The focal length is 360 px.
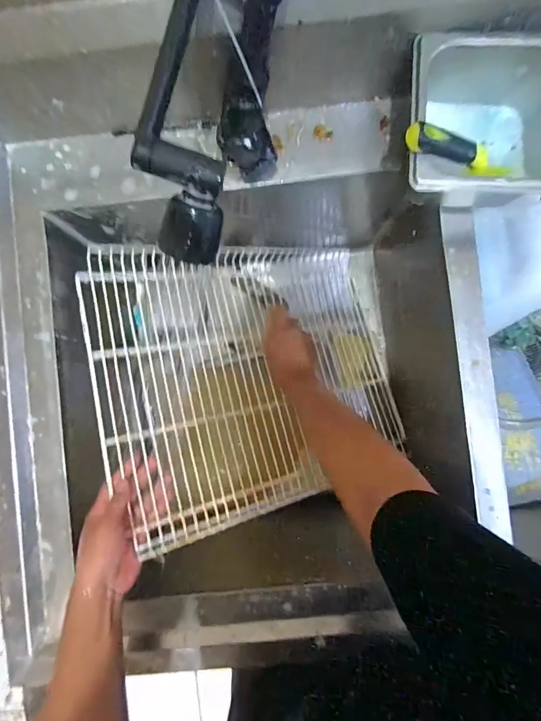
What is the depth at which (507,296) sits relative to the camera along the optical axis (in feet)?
1.508

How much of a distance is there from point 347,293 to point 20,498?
0.605 metres

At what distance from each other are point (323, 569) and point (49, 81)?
0.669 meters

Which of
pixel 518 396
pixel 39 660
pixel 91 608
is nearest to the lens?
pixel 91 608

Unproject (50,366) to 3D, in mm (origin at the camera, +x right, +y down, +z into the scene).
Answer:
(-274, 7, 451)

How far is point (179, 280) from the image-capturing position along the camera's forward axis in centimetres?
55.9

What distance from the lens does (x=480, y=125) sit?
16.65 inches

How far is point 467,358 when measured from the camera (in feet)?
1.447

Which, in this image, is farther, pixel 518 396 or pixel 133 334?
pixel 518 396

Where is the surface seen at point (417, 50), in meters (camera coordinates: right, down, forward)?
(0.144, -0.304, 0.355)

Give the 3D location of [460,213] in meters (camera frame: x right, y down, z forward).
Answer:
(0.229, -0.178, 0.436)

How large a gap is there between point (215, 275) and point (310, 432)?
295mm

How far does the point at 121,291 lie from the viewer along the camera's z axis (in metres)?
0.518

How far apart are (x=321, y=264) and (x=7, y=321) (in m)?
0.513

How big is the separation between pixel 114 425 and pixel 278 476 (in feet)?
0.793

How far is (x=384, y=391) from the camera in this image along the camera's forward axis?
0.669 m

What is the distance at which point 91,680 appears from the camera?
0.351m

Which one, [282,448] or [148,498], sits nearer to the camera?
[148,498]

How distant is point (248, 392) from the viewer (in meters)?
0.558

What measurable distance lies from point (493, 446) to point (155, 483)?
1.379 feet

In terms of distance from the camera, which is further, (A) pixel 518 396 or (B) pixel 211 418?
(A) pixel 518 396

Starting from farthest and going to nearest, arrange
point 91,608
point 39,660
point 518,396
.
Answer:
1. point 518,396
2. point 39,660
3. point 91,608

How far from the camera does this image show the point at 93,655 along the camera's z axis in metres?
0.360
